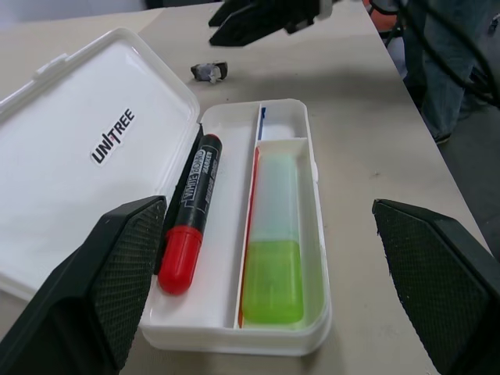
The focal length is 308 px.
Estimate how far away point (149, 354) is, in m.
0.13
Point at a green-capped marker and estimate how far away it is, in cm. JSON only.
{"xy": [273, 249], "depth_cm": 14.9}
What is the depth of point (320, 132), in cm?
22.9
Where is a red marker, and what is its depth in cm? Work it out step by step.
Pixel: (191, 212)
Edges: (178, 211), (206, 218)
Size in pixels = sqrt((206 - 178)^2 + (218 - 211)^2) = 29 px
Real size ≈ 1.5 cm
Distance = focal length * real size / size in pixels = 308 * 1.5 / 29 = 15.9 cm
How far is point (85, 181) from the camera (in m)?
0.14
